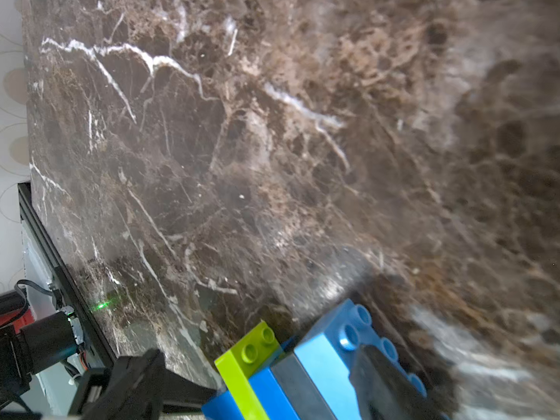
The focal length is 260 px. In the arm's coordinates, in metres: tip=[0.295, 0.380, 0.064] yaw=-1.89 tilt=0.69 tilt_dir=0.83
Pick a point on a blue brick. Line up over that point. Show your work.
Blue brick: pixel (224, 417)
Going straight down, the gripper lands at: (322, 300)
Offset right in the image ≈ -0.044 m
Offset up in the image ≈ -0.072 m
Image right, in the arm's axes = (cos(yaw), sin(yaw)) = (cos(-1.89), sin(-1.89)) = (-0.314, -0.949)
Image up, in the arm's axes = (-sin(yaw), cos(yaw)) = (0.949, -0.314)
Move = offset right * image right + offset up * image up = -0.044 * (-0.314, -0.949) + (-0.072) * (0.949, -0.314) = (-0.055, 0.064) m
Goal = tip + move = (0.295, 0.380) + (-0.055, 0.064) = (0.240, 0.444) m
Length of the move = sqrt((-0.055)^2 + 0.064^2) = 0.084 m
Lined up before the move (within 0.02 m)? 0.084 >= 0.02, so no
